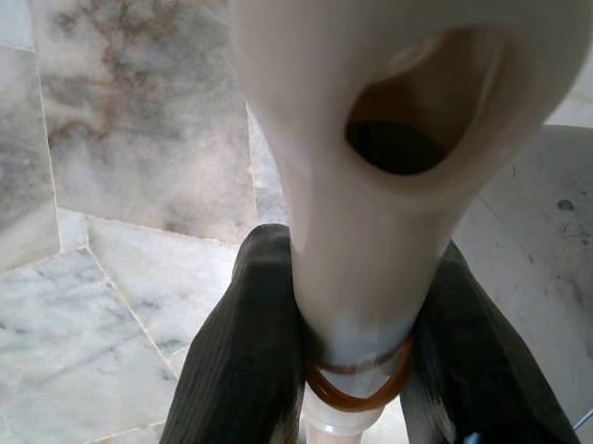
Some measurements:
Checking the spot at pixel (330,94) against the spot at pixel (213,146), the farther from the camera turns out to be the spot at pixel (213,146).
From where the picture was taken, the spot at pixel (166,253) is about 70 cm away.
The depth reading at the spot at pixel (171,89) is 64 cm.
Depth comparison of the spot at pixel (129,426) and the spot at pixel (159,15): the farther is the spot at pixel (129,426).
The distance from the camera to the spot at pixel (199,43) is 62 cm.
